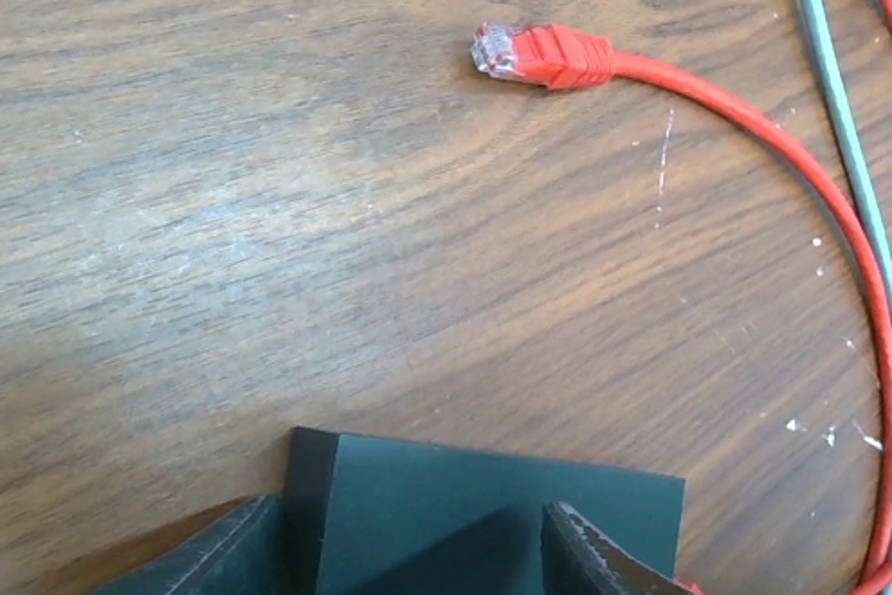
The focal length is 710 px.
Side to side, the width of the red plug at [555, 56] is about 1.4 centimetres.
